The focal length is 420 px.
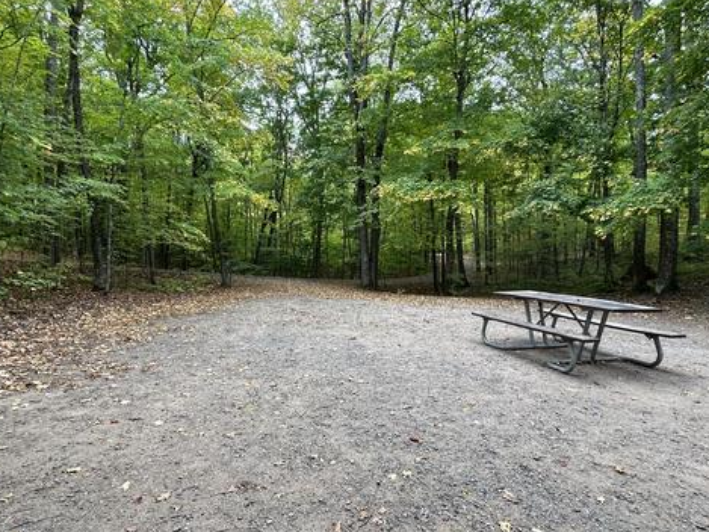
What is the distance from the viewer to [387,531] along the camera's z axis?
2.27 m

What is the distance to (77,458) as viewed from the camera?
2996 mm

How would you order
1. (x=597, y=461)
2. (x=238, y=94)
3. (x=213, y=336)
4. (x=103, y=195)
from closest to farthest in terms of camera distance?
1. (x=597, y=461)
2. (x=213, y=336)
3. (x=103, y=195)
4. (x=238, y=94)

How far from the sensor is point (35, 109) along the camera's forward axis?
7.26 meters

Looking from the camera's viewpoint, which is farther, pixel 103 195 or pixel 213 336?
pixel 103 195

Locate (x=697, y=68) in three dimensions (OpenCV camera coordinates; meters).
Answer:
(7.34, -4.19, 9.06)

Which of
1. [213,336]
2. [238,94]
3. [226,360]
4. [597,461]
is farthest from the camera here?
[238,94]

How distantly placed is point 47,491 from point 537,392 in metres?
4.14

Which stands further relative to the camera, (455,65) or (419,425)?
(455,65)

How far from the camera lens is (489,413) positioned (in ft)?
12.2

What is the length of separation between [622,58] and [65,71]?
15347mm

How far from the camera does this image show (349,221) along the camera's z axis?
16.5 m

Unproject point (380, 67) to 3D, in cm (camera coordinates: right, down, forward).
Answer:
(88, -657, 1434)

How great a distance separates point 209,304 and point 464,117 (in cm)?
893

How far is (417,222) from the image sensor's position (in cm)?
1434

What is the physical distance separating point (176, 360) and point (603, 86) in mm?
14765

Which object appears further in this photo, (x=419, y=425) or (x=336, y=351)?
(x=336, y=351)

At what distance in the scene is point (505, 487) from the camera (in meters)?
2.64

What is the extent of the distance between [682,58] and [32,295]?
1431 centimetres

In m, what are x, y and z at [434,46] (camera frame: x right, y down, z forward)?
(2.34, -6.34, 12.50)

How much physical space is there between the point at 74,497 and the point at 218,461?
0.85 metres

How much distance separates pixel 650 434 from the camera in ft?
11.0

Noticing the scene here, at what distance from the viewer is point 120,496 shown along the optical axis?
8.51 ft
